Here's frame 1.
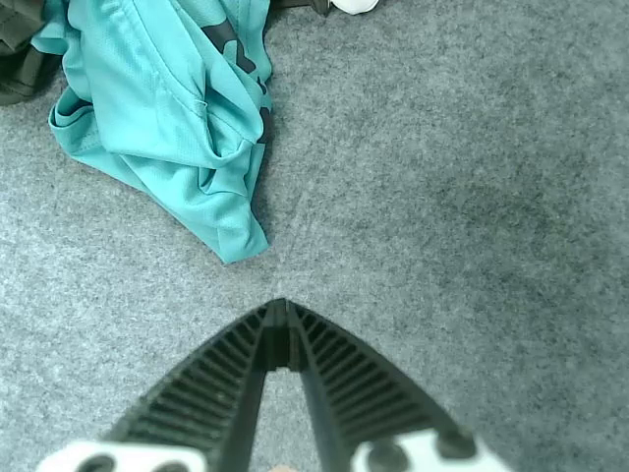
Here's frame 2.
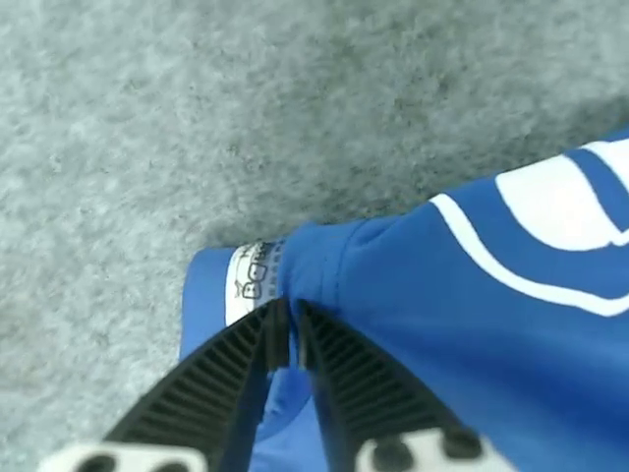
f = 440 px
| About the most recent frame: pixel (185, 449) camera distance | 8 cm |
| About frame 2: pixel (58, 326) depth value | 17 cm |
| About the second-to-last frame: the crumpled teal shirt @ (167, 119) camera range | 23 cm |
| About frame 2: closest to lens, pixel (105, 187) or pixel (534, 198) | pixel (534, 198) |
